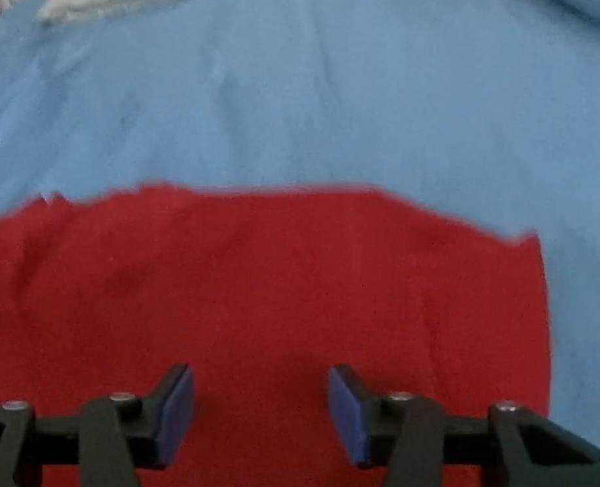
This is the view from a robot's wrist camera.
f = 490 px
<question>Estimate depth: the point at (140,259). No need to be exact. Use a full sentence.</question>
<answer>The point at (140,259) is at a depth of 218 millimetres.</answer>
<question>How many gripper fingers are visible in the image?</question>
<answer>Two gripper fingers.</answer>
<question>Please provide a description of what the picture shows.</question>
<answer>The picture shows a red cloth lying on a light blue fabric surface, with the dark, blue-tipped jaws of a gripper positioned at the lower edge and part of a whitish object at the top.</answer>
